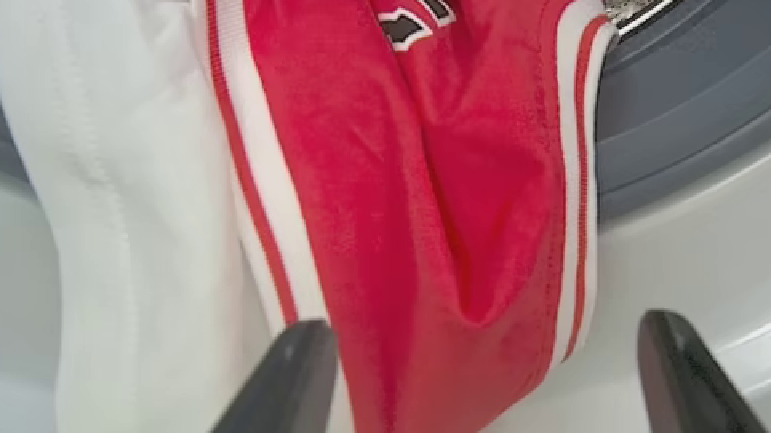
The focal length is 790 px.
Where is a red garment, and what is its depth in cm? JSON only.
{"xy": [407, 24], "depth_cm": 19.5}
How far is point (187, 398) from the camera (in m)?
0.174
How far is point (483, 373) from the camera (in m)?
0.189
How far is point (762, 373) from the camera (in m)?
0.253
